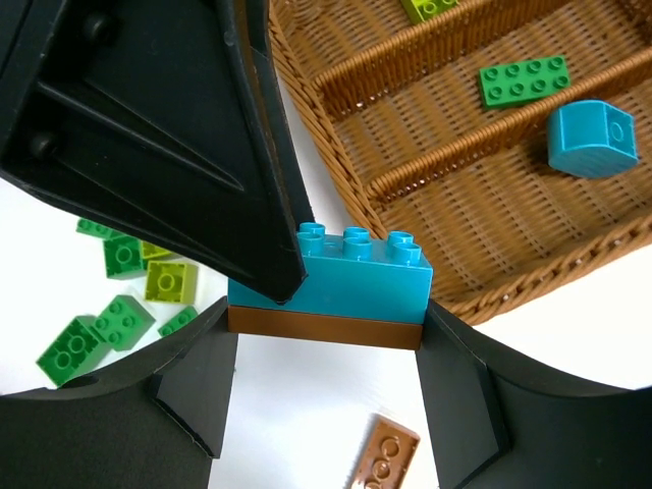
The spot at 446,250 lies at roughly 297 mm from the camera.
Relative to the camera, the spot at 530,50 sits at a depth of 318 mm.
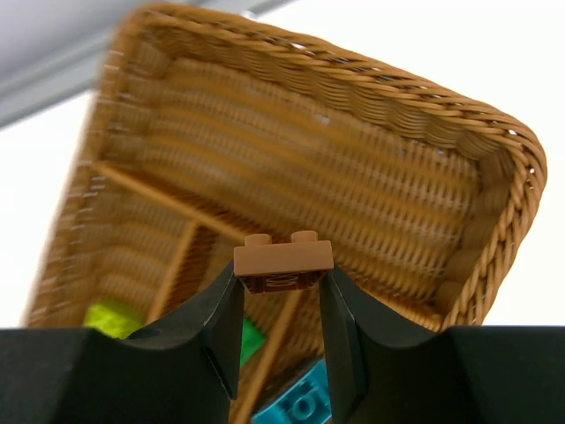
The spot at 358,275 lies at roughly 255 mm from the camera.
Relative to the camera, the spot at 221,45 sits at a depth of 239 mm.
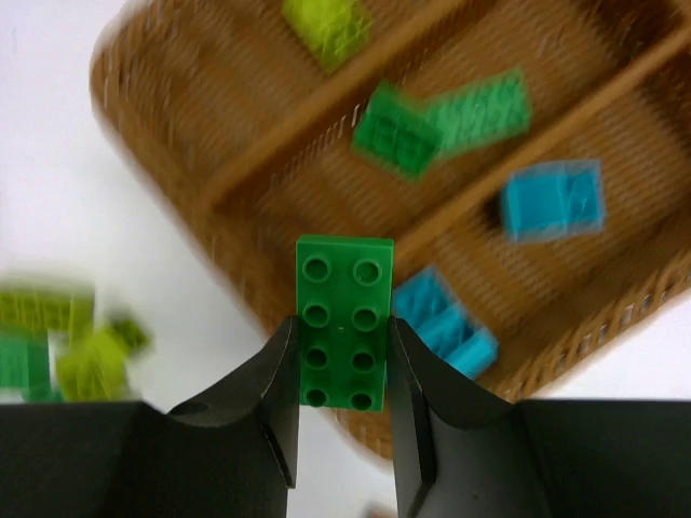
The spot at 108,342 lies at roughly 271 mm from the camera.
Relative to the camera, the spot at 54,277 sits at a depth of 301 mm.
